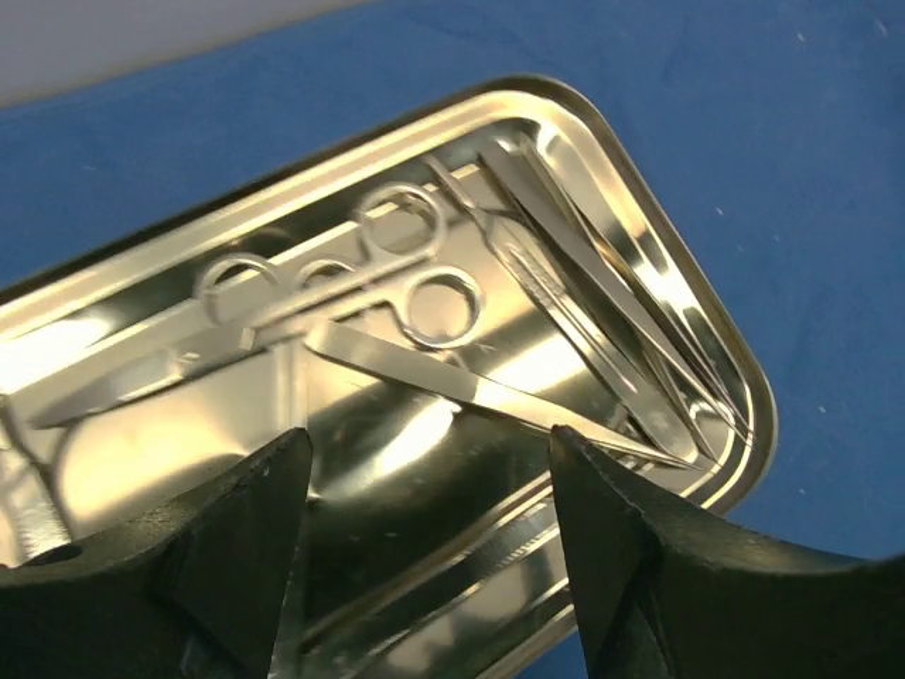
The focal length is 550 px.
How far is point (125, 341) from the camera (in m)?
0.160
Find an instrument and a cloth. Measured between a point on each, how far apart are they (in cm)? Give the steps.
Instrument: pixel (349, 347), depth ≈ 17.0 cm
Cloth: pixel (755, 112), depth ≈ 21.8 cm
Offset in the image plane ≈ 17.8 cm
Depth offset = 21.8 - 17.0 = 4.8 cm
Total distance = √(offset in the image plane² + depth offset²) = √(17.8² + 4.8²) = 18.4 cm
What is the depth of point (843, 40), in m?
0.231
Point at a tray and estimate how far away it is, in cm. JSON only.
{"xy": [434, 576], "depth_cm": 16.2}
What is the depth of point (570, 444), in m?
0.126
